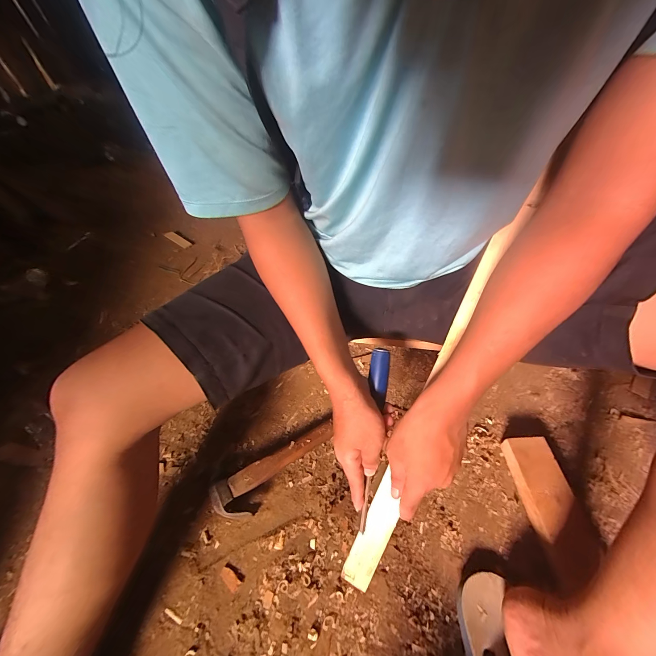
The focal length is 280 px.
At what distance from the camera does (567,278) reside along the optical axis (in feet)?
0.701

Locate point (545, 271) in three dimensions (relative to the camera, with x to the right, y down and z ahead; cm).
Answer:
(17.0, -4.5, 22.1)

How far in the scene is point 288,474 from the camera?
44.3 centimetres

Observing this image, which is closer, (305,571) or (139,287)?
(305,571)

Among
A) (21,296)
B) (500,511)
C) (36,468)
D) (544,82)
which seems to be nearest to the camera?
(544,82)

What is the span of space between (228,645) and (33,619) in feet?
0.653

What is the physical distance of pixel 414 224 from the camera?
25.5 cm

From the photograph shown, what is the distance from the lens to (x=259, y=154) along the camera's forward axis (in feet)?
0.785

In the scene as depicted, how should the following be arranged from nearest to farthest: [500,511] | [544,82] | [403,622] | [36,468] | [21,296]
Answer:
1. [544,82]
2. [403,622]
3. [500,511]
4. [36,468]
5. [21,296]

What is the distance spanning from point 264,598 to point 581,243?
0.498m

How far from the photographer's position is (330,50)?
0.554 ft

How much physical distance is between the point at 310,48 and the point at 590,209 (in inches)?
8.35

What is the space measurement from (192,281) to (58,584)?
2.080 ft

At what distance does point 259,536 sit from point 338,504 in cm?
11.8

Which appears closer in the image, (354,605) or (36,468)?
(354,605)

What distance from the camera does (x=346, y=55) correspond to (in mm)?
171

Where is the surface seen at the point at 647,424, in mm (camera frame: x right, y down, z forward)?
(535, 162, 473)

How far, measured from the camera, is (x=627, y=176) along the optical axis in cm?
18.1

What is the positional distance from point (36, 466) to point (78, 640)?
305 mm

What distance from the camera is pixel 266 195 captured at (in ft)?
0.910

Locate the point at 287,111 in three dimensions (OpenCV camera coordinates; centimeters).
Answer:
(-2.9, -15.4, 20.1)

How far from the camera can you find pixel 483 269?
1.013ft
